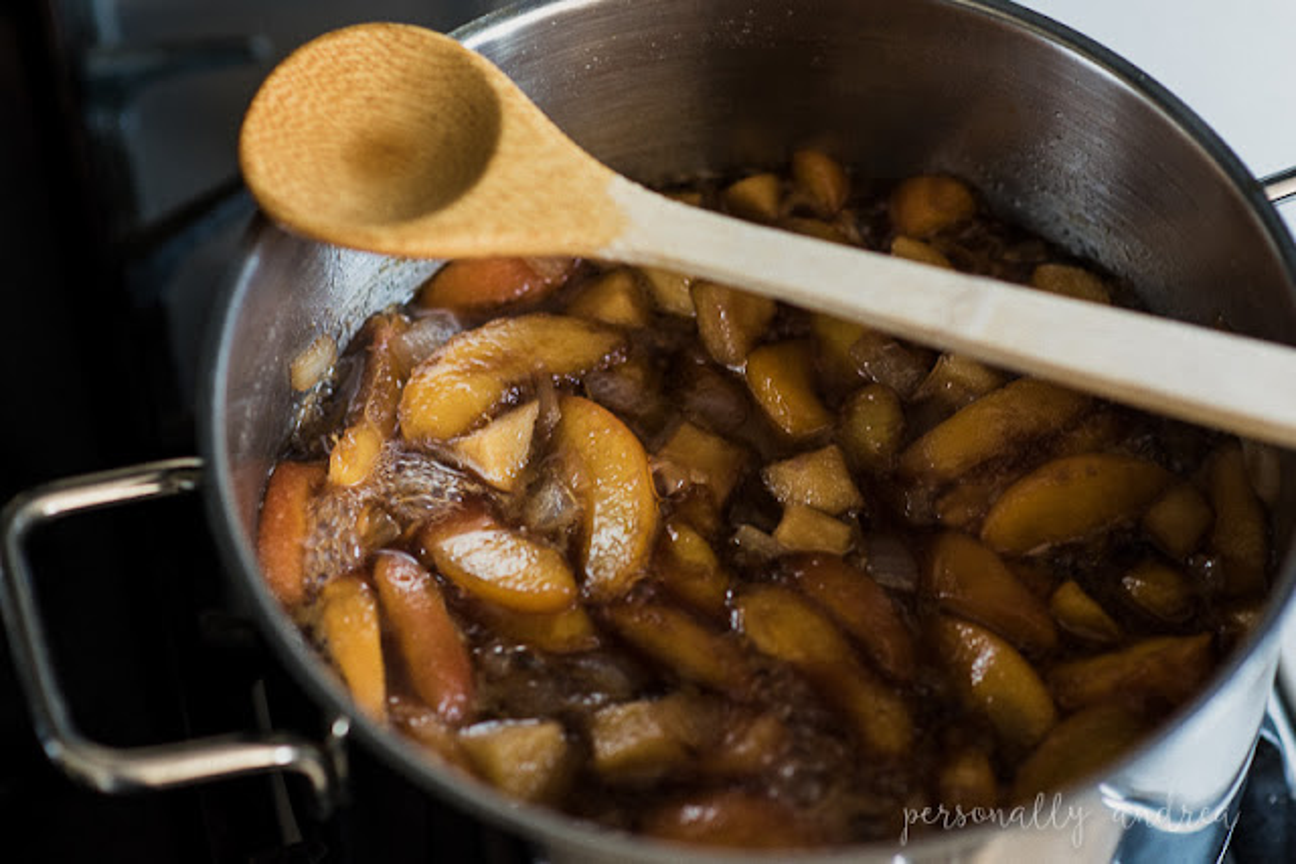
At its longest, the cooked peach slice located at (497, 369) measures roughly 2.2 inches.
